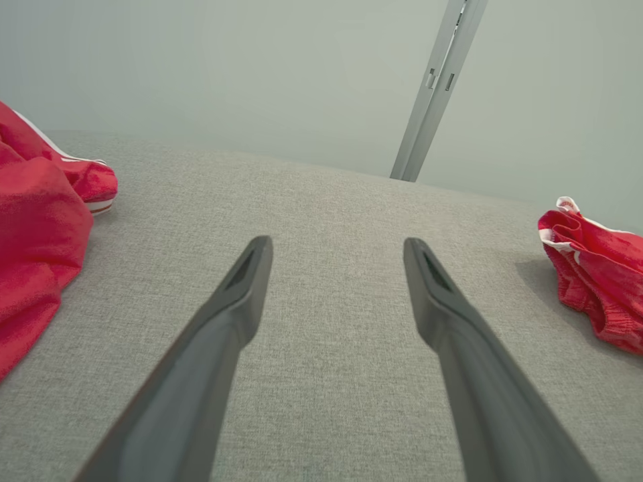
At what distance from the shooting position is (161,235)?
0.265m

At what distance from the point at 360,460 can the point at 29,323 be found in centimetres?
19.7

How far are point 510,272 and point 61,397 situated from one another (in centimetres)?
35.9

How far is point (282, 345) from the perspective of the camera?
8.31 inches

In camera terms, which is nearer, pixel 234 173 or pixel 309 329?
pixel 309 329

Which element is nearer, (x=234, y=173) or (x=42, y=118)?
(x=234, y=173)

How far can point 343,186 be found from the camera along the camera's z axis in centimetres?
41.3

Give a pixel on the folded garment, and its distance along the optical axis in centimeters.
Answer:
[630,288], 24.6 centimeters

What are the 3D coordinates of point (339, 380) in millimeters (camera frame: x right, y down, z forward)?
(11, 85, 201)

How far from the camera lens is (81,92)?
2.152 ft

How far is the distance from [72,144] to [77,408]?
34.3 centimetres

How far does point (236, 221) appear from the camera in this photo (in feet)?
0.978

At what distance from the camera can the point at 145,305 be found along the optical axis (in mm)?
213

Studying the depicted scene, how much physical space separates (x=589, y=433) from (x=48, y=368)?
0.327 metres

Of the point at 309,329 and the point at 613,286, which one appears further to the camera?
the point at 613,286

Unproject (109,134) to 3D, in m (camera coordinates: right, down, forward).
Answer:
(-0.280, -0.141, 0.423)

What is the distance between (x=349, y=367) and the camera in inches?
8.22

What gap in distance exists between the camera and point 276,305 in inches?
9.17
